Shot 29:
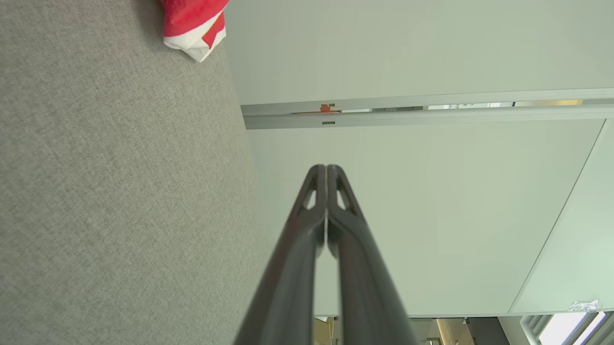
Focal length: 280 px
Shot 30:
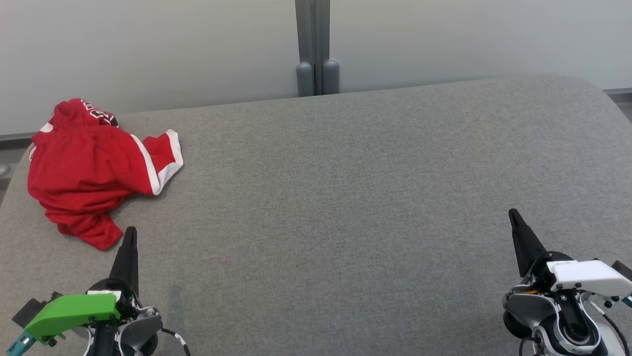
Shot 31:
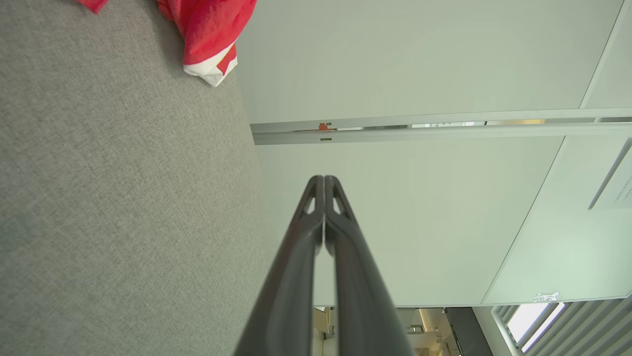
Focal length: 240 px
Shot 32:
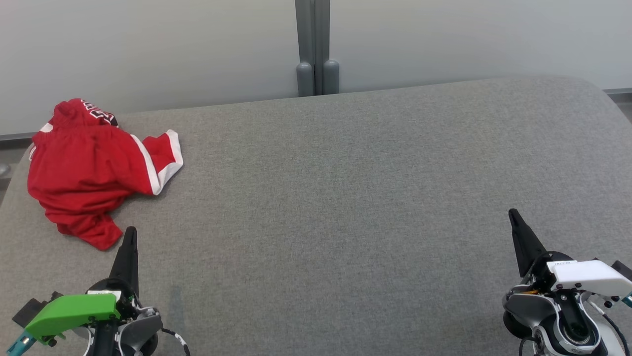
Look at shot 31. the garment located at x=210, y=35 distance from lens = 0.200 m.
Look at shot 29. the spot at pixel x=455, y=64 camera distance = 0.641 m.
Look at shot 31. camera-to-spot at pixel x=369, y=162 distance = 0.802 m.
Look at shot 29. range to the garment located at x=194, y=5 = 0.199 m.
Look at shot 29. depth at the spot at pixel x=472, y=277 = 1.093 m.
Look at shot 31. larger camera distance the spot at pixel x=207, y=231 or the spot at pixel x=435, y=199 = The spot at pixel x=435, y=199.
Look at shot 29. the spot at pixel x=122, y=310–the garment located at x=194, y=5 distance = 0.219 m.
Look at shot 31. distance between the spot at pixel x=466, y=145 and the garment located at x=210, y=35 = 0.790 m.
